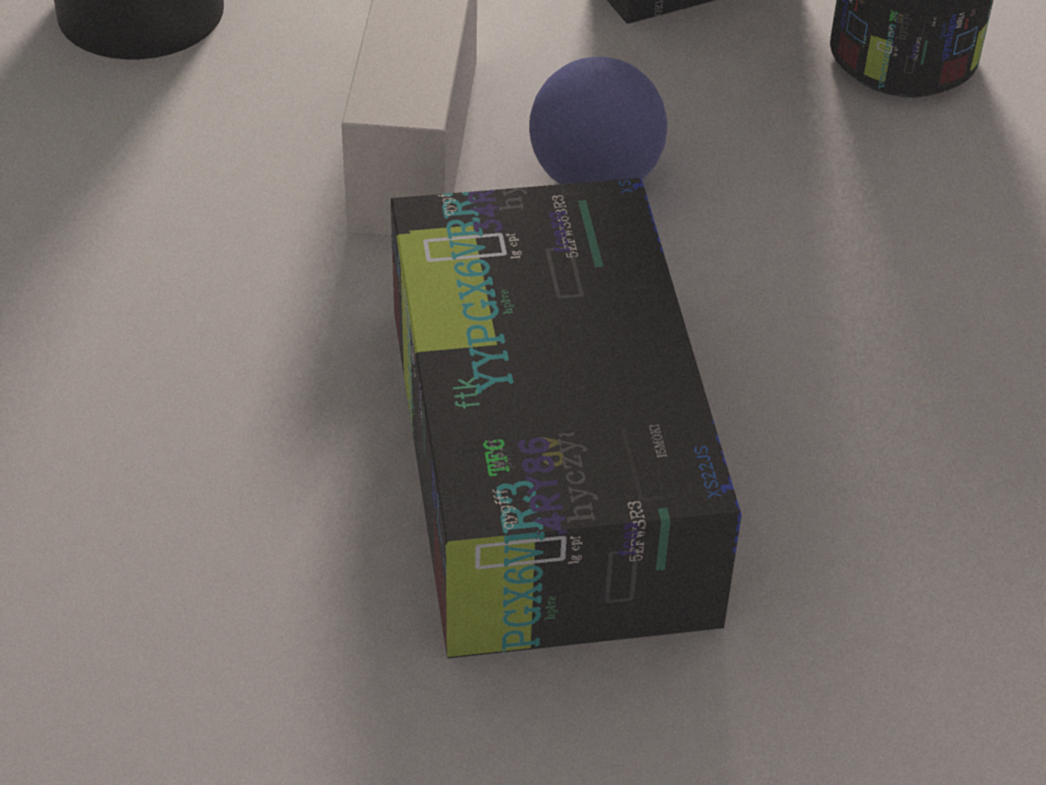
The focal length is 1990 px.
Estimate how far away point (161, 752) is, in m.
0.64
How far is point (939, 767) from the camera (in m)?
0.64
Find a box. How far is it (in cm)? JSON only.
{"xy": [558, 419], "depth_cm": 65.8}
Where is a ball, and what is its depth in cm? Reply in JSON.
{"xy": [597, 122], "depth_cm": 78.9}
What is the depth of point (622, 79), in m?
0.80
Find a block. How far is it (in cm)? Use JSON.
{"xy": [407, 106], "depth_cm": 77.8}
